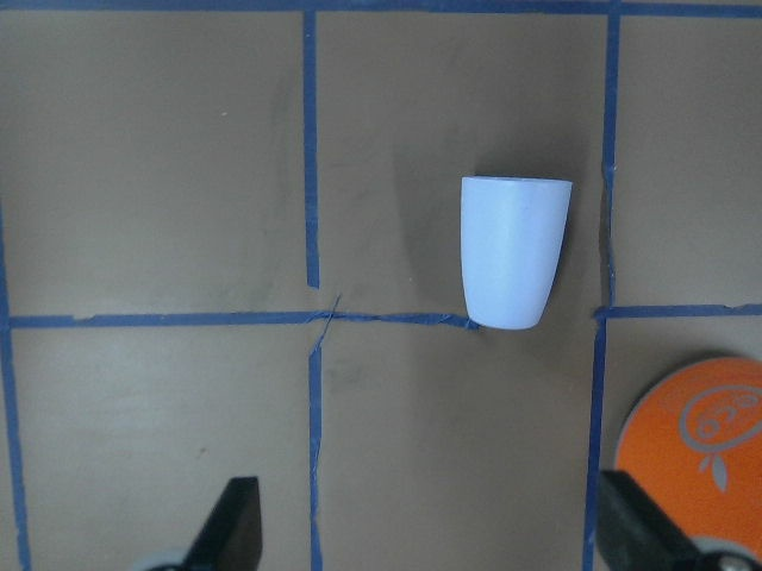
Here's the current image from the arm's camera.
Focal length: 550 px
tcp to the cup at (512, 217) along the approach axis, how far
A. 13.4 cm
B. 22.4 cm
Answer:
B
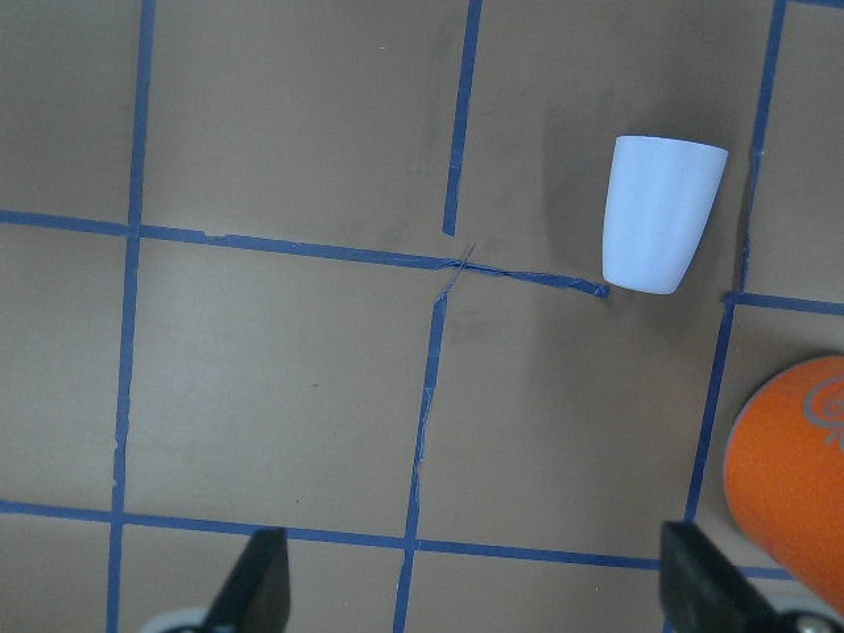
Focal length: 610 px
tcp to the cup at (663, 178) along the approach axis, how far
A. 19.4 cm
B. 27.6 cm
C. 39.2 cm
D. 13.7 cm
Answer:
B
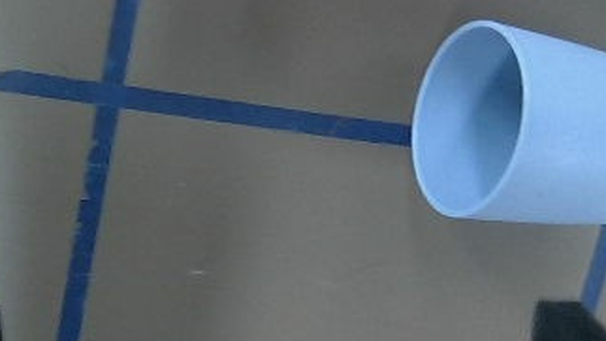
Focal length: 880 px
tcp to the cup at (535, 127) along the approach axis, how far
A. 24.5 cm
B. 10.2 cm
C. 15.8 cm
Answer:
C
